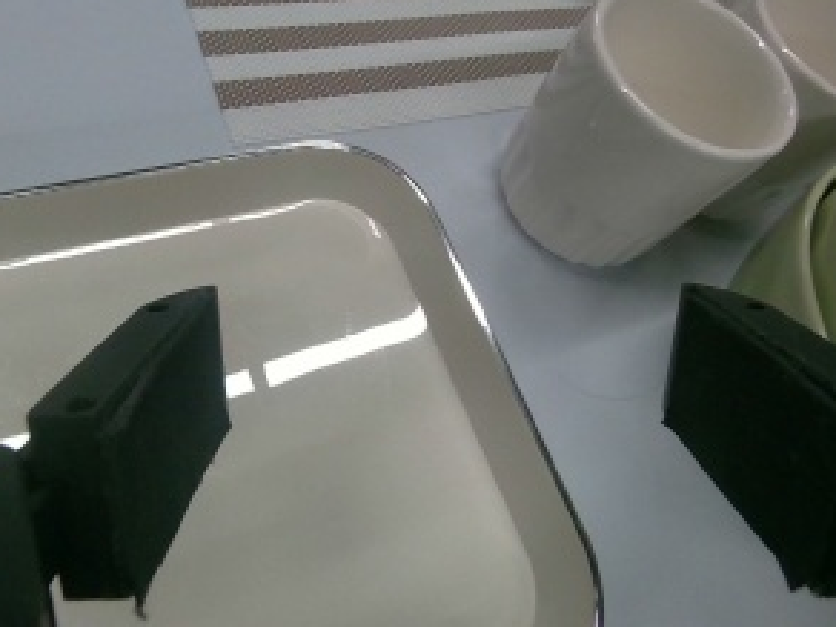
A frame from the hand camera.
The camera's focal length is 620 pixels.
nearer of the strip seen at 313,87 and the tray seen at 379,516	the tray
true length of the cup seen at 585,156	8.5 centimetres
grip width for the cup seen at 585,156	5.6 centimetres
camera depth of the cup seen at 585,156	17.1 centimetres
